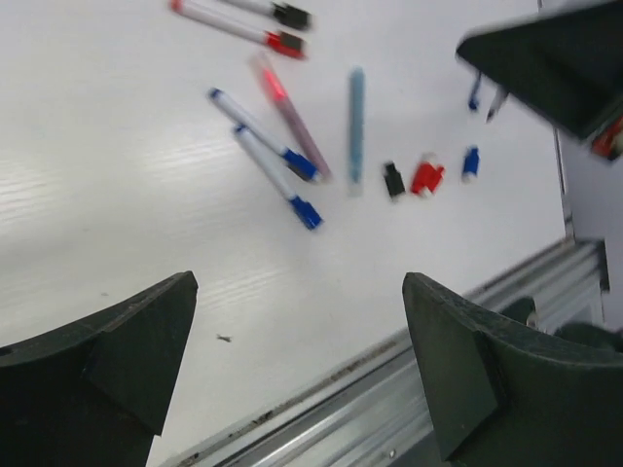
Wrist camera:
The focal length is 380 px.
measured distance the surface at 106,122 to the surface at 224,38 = 4 inches.
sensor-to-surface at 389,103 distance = 15 inches.
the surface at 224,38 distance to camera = 11 inches.
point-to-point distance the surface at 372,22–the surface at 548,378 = 15 inches.
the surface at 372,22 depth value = 14 inches.
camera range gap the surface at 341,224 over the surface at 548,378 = 12 inches.
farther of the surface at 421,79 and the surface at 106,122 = The surface at 421,79.
